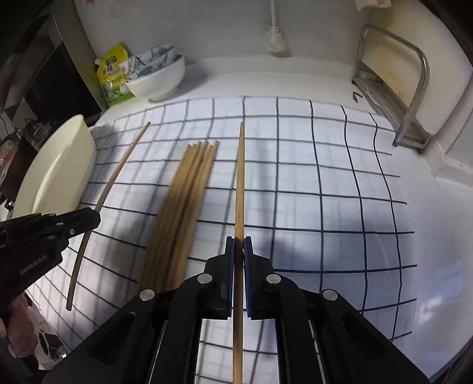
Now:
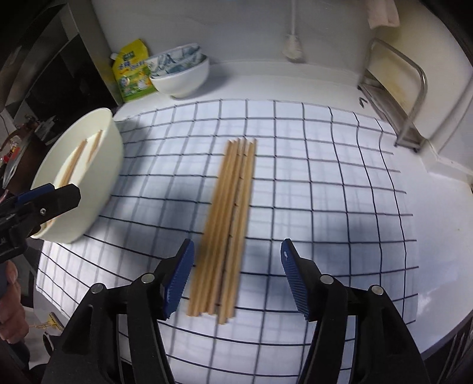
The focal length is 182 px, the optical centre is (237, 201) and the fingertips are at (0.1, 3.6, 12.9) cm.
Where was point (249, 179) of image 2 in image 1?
[202, 188]
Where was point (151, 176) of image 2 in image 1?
[112, 184]
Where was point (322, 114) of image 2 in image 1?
[301, 108]
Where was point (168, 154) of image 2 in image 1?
[131, 161]
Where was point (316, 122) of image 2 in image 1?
[293, 118]
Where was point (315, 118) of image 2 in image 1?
[291, 114]
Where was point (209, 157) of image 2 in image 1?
[167, 163]
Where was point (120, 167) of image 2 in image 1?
[89, 174]
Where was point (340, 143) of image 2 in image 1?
[322, 143]
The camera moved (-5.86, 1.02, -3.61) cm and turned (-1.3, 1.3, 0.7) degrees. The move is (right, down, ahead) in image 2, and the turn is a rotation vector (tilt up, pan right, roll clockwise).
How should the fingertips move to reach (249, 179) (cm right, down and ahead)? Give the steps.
Match in image 1: (202, 188)
Lens distortion: small
Without the rotation = (202, 188) rotated by (1.3, -1.3, -0.7) degrees = (197, 184)
Parallax in x = 197 - 249 = -52 px
Pixels from centre = 197 - 237 = -40 px
Depth = (focal length · move right - pixels from centre · move ahead) / parallax = (182 · (-5.86) - (-40) · (-3.61)) / (-52) = (-1066.52 - 144.4) / (-52) = -1210.92 / (-52) = 23.3 cm
Right of the camera = (x - centre x) · depth / focal length = (249 - 237) · 23.3 / 182 = 1.5 cm
Down from the camera = (y - centre y) · depth / focal length = (179 - 201) · 23.3 / 182 = -2.8 cm
From the fingertips = (right, down, depth) - fingertips = (1.5, -2.8, 23.3) - (0.1, 3.6, 12.9) = (1.4, -6.4, 10.4) cm
Between the fingers? no
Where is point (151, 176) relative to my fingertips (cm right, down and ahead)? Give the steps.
Match in image 1: (112, 184)
Lens distortion: too large to triangulate
Estimated depth ≈ 25.5 cm
Right of the camera ≈ -13.3 cm
Down from the camera ≈ -3.8 cm
From the fingertips = (right, down, depth) - fingertips = (-13.3, -3.8, 25.5) - (0.1, 3.6, 12.9) = (-13.4, -7.4, 12.6) cm
Between the fingers? no
